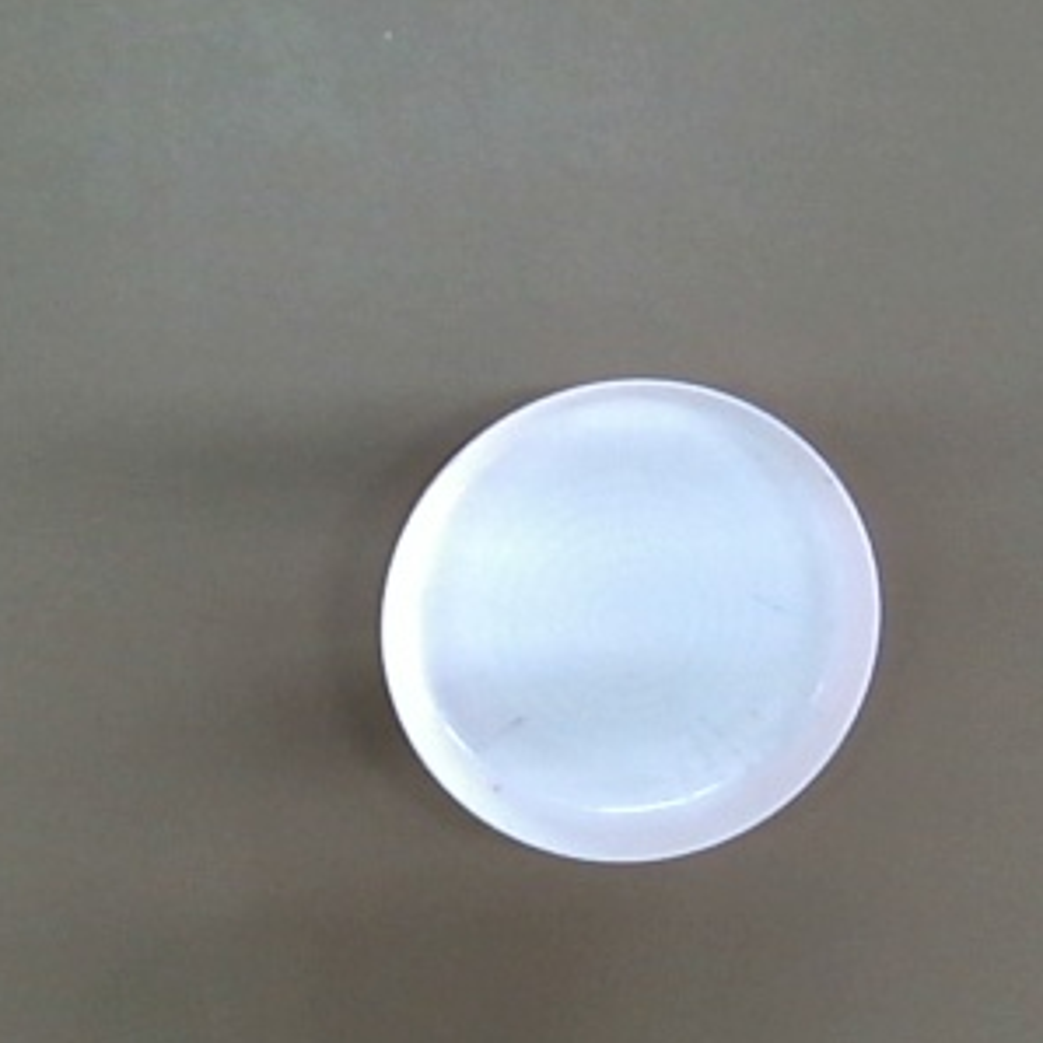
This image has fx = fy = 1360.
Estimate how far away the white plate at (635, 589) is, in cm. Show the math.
Real size ≈ 18.4 cm
Edge pixels: (383, 621), (876, 621)
Size in pixels = 876 - 383 = 493 px
Distance from the camera = focal length × real size / size in pixels = 1360 × 18.4 / 493 = 50.8 cm
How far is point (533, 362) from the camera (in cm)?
49.2
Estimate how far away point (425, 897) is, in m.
0.544
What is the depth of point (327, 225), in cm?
47.5
